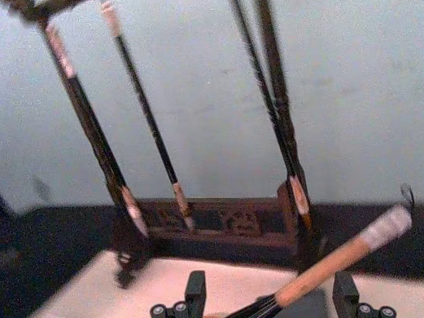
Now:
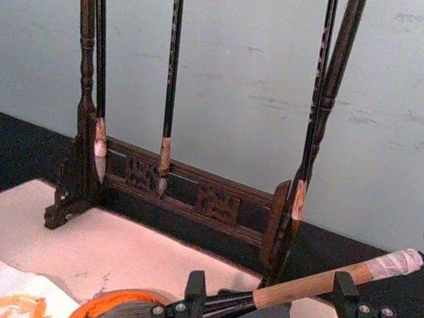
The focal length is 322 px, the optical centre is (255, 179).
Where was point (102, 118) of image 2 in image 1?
[124, 186]
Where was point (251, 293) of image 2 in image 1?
[275, 294]
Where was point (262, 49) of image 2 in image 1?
[235, 67]
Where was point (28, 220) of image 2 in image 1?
[106, 287]
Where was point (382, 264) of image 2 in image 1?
[374, 232]
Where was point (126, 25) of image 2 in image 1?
[125, 97]
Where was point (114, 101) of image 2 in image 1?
[142, 162]
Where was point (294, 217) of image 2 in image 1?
[301, 211]
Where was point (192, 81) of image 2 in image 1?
[192, 119]
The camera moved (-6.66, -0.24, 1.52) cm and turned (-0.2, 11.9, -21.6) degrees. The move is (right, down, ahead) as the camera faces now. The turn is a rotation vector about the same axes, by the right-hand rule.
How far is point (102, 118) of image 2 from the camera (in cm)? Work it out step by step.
Match in image 1: (124, 186)
Lens distortion: small
Without the rotation = (124, 186) rotated by (0.2, -11.9, 21.6) degrees = (47, 118)
Shift in x = 47 - 102 = -55 px
Pixels from centre = 47 - 255 = -208 px
Depth = (focal length * move right - pixels from centre * move ahead) / shift = (322 * (-6.66) - (-208) * 1.52) / (-55) = (-2144.52 - (-316.16)) / (-55) = -1828.36 / (-55) = 33.2 cm
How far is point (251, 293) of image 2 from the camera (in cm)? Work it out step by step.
Match in image 1: (275, 294)
Lens distortion: small
Without the rotation = (275, 294) rotated by (0.2, -11.9, 21.6) degrees = (165, 282)
Shift in x = 165 - 251 = -86 px
Pixels from centre = 165 - 255 = -90 px
Depth = (focal length * move right - pixels from centre * move ahead) / shift = (322 * (-6.66) - (-90) * 1.52) / (-86) = (-2144.52 - (-136.8)) / (-86) = -2007.72 / (-86) = 23.3 cm
